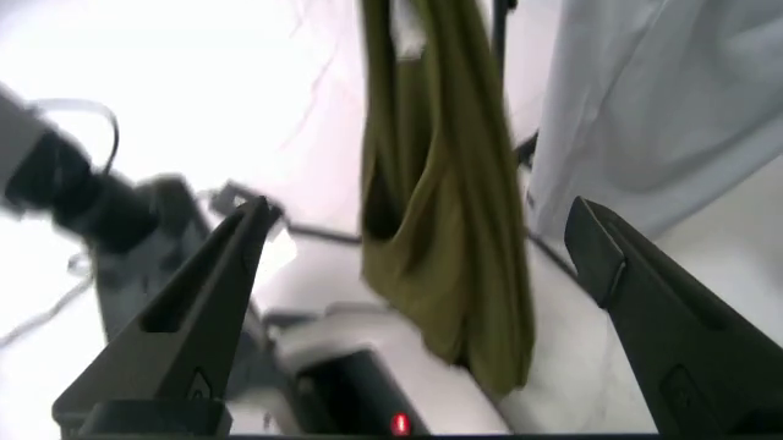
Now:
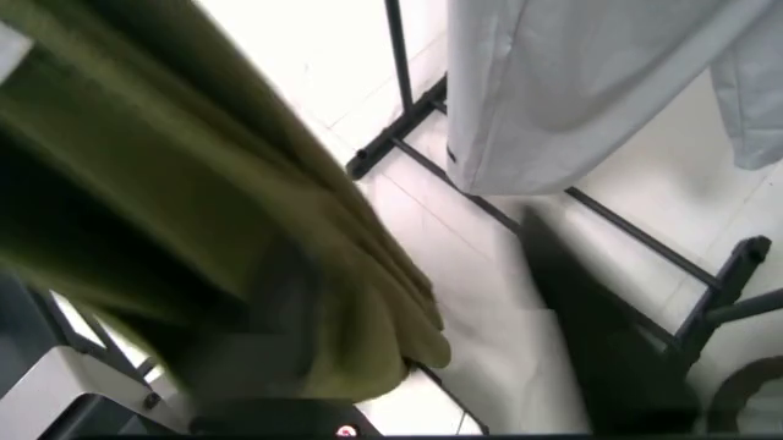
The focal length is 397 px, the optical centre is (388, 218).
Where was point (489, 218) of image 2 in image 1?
[558, 270]
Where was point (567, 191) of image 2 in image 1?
hidden
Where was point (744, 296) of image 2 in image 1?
out of view
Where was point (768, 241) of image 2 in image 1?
out of view
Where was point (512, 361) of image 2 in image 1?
[560, 410]
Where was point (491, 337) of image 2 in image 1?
[543, 383]
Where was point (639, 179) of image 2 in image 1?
[719, 259]
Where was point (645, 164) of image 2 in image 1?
[728, 246]
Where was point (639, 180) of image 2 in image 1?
[719, 260]
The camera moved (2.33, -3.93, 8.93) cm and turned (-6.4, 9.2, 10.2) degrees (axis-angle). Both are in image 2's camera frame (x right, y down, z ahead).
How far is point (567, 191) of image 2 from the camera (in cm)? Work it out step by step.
Match in image 1: hidden, so can't triangulate
Depth by eye: about 82.1 cm
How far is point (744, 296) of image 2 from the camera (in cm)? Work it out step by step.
Match in image 1: out of view, so can't triangulate
Depth by eye: about 68.7 cm
